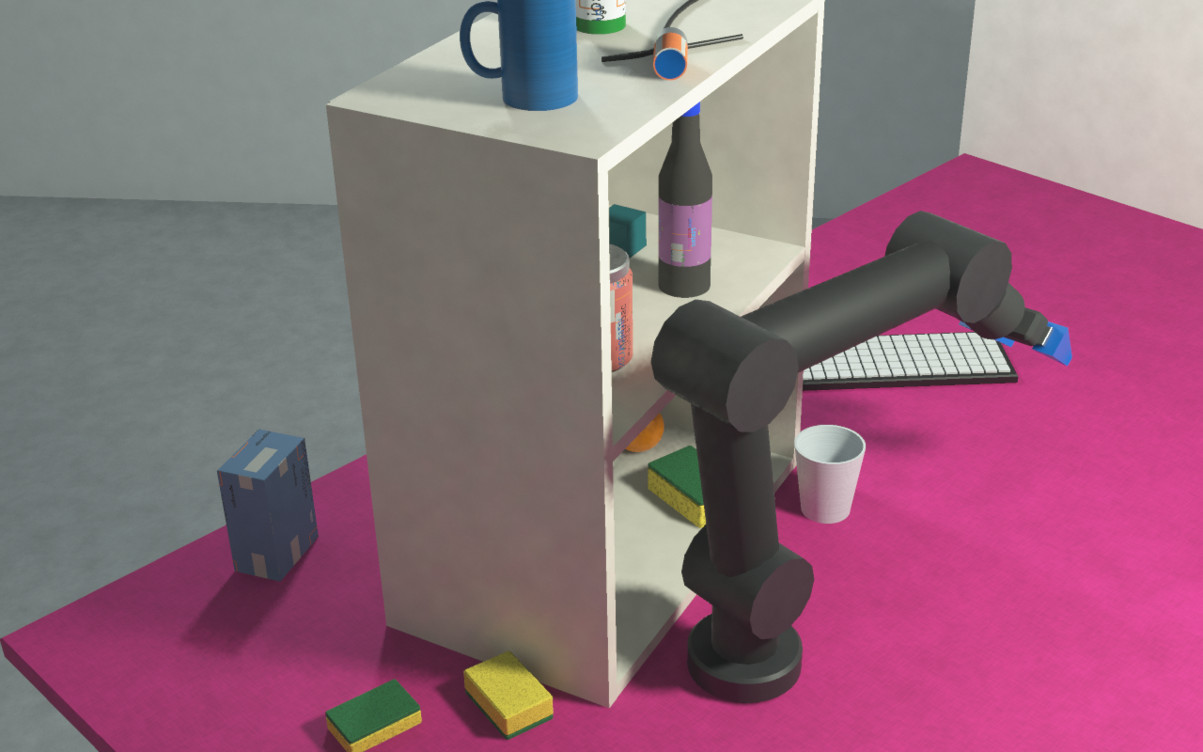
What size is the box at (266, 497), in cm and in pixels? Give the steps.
Actual size ≈ 18.0 cm
Edge pixels: (257, 431), (278, 580)
Size in the image = √((278 - 257)² + (580 - 431)²) = 150 px
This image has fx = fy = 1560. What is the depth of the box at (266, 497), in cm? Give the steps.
Depth = focal length · actual size / size in the image = 1560 · 18.0 / 150 = 187.2 cm
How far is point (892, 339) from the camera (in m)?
2.309
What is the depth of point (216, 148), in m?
4.754
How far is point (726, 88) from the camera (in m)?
1.834
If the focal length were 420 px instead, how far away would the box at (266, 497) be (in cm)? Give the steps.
Depth = focal length · actual size / size in the image = 420 · 18.0 / 150 = 50.4 cm
